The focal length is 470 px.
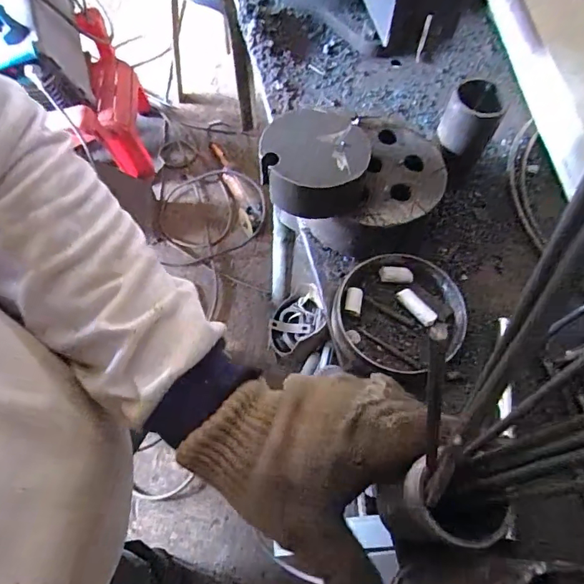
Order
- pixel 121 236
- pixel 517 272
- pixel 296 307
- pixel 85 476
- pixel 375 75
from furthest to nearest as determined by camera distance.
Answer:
pixel 296 307, pixel 375 75, pixel 517 272, pixel 121 236, pixel 85 476

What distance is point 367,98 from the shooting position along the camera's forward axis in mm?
447

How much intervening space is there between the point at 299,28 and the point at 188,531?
3.404 feet

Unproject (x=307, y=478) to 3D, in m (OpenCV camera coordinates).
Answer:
(0.008, 0.094, 0.237)

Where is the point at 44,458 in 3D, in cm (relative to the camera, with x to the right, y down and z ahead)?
(-11.7, 7.8, 22.2)

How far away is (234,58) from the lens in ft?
5.256

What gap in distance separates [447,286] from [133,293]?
0.218 meters

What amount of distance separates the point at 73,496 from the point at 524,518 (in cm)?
25.2

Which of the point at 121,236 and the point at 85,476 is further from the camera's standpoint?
the point at 121,236

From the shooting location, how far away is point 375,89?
0.449m

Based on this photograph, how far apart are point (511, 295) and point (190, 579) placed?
98.7 cm

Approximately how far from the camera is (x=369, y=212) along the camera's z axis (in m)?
0.330

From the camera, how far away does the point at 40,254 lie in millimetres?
250

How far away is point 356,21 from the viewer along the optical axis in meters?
0.462

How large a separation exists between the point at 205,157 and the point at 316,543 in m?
1.458

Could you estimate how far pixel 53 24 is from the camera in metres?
1.214

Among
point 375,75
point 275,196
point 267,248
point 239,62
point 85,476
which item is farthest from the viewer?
point 239,62

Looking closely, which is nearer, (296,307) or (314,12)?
(314,12)

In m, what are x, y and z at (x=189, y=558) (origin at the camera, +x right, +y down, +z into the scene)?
(-0.227, 0.593, 1.045)

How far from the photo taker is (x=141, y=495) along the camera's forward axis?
3.630 ft

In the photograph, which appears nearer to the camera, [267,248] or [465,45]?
[465,45]

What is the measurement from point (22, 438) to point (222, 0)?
1.316m

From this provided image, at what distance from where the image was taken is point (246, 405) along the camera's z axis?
263 mm
